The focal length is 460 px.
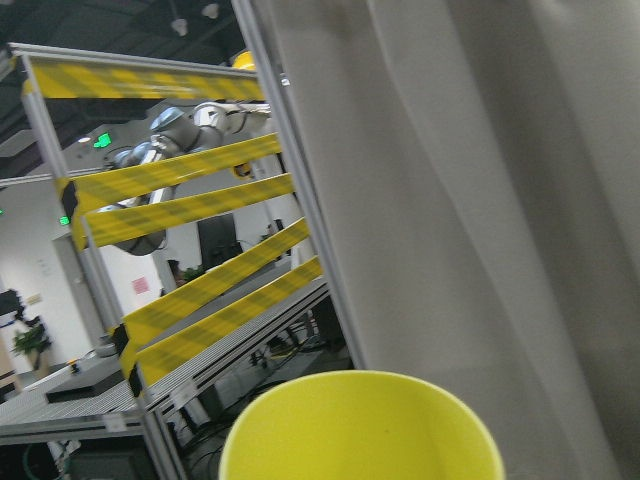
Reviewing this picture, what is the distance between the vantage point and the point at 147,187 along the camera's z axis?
5.025 ft

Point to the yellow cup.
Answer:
(360,428)
